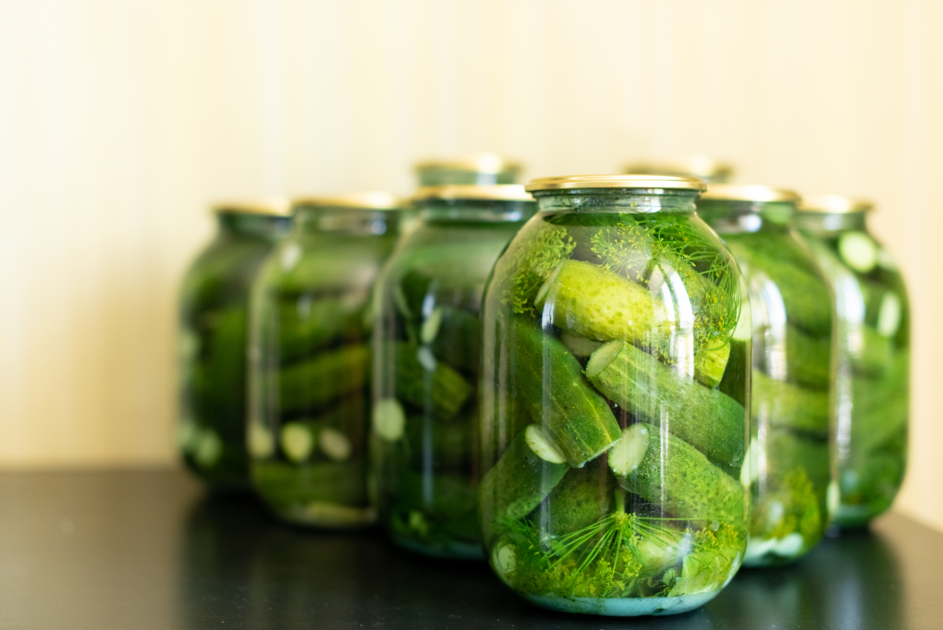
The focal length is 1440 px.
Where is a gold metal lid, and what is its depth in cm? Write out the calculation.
Location: (617, 182)
Edge pixels: (524, 188), (706, 184)
Span in the image = √((706 − 524)² + (188 − 184)²) = 182 px
Real span ≈ 8.9 cm
Distance = focal length × real span / span in the image = 1440 × 8.9 / 182 = 70.4 cm
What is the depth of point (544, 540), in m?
0.707
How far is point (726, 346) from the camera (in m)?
0.714
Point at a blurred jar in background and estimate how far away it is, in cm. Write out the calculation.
Location: (780, 368)
Edge pixels: (763, 187), (799, 554)
Span in the image = √((799 − 763)² + (554 − 187)²) = 369 px
Real span ≈ 20.9 cm
Distance = focal length × real span / span in the image = 1440 × 20.9 / 369 = 81.6 cm
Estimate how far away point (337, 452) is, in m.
0.903
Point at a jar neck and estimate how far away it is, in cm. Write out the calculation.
Location: (616, 200)
Edge pixels: (536, 200), (695, 200)
Span in the image = 695 − 536 = 159 px
Real span ≈ 8.0 cm
Distance = focal length × real span / span in the image = 1440 × 8.0 / 159 = 72.5 cm
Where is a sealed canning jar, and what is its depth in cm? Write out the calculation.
Location: (616, 402)
Edge pixels: (612, 176), (616, 613)
Span in the image = √((616 − 612)² + (613 − 176)²) = 437 px
Real span ≈ 21.5 cm
Distance = focal length × real span / span in the image = 1440 × 21.5 / 437 = 70.8 cm
